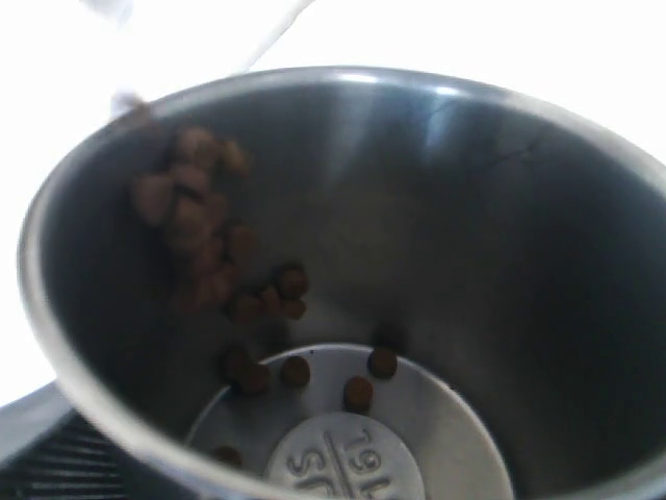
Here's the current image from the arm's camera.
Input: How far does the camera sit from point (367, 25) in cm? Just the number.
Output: 50.3
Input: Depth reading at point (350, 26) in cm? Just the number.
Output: 50.5
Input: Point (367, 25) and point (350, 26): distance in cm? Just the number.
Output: 1.7
